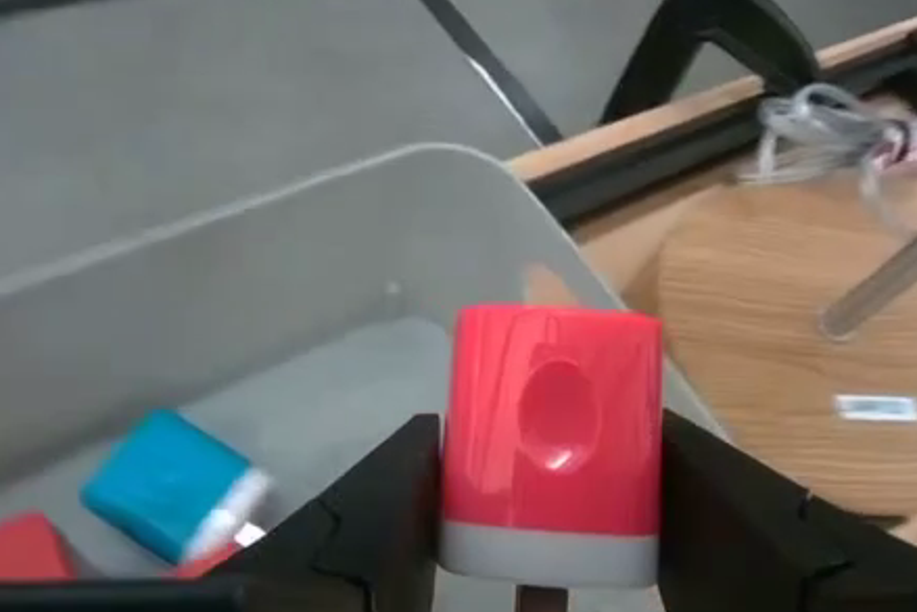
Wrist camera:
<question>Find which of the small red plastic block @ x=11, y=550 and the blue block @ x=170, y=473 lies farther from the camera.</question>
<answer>the blue block</answer>
